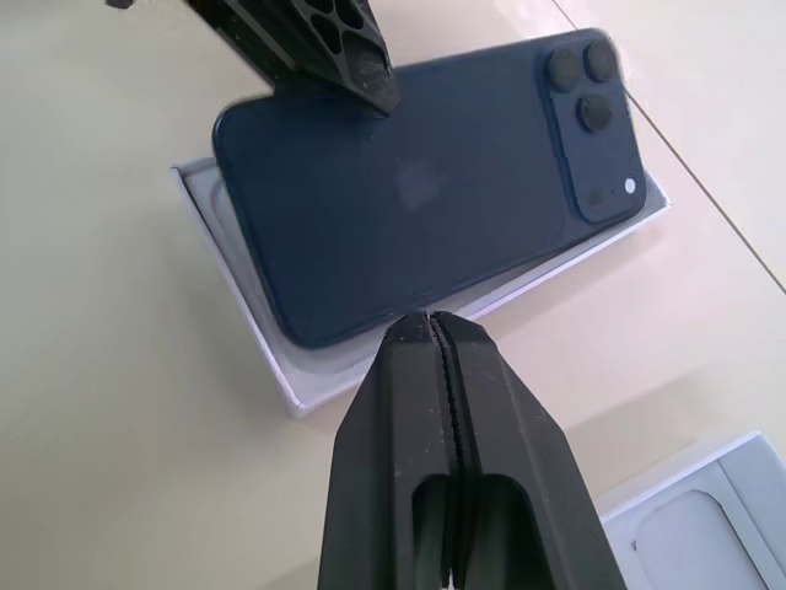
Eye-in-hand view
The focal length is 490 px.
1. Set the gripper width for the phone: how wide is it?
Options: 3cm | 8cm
8cm
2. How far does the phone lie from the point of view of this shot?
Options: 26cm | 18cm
18cm
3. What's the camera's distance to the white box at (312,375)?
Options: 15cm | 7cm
15cm
